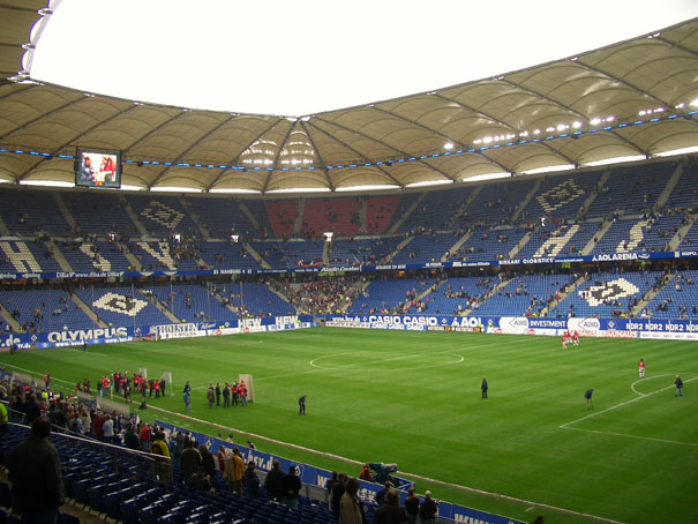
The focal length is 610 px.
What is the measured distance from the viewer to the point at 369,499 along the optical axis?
1584 cm

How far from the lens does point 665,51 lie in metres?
38.2

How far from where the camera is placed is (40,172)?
66312mm

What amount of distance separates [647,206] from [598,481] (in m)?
53.1

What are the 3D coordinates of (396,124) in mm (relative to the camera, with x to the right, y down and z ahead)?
(4378, -12759, 56219)

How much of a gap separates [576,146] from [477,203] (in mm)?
18889

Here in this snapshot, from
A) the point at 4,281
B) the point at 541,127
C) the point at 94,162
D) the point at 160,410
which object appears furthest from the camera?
the point at 4,281

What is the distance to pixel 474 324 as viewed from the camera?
6203 cm

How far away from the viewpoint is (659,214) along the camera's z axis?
6216 cm

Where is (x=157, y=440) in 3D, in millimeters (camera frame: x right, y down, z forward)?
(-4668, 4344, 14805)

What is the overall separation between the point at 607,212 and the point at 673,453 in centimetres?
5047

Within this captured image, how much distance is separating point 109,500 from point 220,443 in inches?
353

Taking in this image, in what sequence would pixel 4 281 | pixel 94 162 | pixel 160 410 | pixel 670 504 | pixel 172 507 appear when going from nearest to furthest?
pixel 172 507 → pixel 670 504 → pixel 160 410 → pixel 94 162 → pixel 4 281

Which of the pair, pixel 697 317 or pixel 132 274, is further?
pixel 132 274

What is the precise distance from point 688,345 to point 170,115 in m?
45.3

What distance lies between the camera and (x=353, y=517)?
335 inches

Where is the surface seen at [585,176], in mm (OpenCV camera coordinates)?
(28203, -10249, 72438)

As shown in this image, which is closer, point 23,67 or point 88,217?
point 23,67

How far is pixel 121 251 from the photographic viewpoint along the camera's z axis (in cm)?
7231

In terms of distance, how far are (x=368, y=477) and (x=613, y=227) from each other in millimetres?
55353

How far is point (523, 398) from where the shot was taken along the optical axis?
29984mm

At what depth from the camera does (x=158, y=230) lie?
78062 mm

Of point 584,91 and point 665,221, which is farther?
point 665,221
